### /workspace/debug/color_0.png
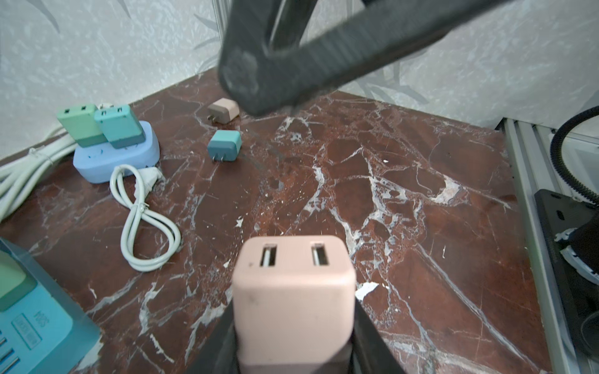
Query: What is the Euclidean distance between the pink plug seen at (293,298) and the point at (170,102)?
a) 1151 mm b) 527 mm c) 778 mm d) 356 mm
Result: b
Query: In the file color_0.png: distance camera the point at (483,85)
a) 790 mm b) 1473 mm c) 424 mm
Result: c
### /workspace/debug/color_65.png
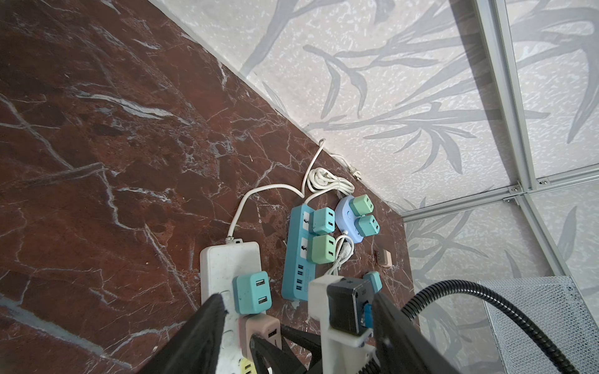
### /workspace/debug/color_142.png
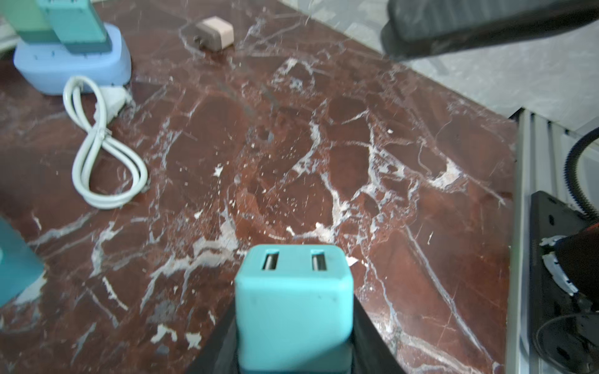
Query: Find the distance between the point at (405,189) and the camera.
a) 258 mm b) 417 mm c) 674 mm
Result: a
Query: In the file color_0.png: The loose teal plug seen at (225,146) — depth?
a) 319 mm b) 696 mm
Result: a
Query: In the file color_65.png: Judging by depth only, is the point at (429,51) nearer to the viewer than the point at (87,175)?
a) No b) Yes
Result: a
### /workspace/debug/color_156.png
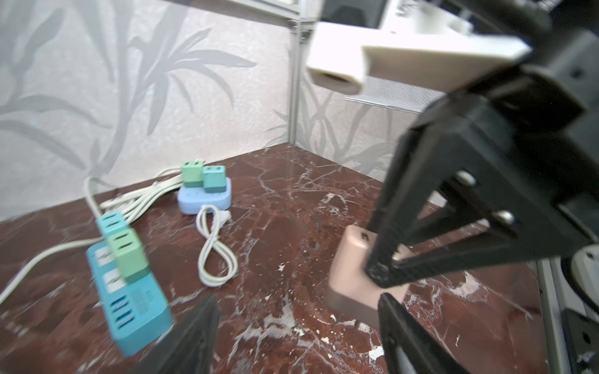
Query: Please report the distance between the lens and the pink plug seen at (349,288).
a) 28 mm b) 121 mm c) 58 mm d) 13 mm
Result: b
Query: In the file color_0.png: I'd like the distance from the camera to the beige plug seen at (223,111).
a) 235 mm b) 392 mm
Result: b
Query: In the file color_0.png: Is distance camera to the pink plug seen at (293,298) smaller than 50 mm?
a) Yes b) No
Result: b
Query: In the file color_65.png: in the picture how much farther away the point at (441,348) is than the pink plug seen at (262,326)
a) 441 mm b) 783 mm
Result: a
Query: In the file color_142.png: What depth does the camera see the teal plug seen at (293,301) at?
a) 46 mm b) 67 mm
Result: b
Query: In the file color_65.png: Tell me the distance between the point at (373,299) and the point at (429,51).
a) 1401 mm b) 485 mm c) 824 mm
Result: b
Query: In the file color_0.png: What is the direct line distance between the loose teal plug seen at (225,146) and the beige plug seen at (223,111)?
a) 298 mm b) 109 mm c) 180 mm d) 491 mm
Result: b
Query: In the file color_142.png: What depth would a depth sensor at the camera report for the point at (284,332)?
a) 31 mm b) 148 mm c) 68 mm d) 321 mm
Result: c
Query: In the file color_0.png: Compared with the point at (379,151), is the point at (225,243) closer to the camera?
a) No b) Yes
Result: b
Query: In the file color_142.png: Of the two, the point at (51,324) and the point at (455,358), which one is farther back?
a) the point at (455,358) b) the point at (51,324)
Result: a
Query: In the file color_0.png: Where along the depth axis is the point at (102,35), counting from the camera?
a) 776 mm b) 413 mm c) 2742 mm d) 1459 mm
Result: b
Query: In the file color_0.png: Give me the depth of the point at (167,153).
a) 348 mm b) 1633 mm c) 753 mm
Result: a
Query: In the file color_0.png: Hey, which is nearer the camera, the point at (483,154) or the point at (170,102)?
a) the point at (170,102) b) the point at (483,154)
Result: b
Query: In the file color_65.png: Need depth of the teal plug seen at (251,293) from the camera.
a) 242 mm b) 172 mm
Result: a
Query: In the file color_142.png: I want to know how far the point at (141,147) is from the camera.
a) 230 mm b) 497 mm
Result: a
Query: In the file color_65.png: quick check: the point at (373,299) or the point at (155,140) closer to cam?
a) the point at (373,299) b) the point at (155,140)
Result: a
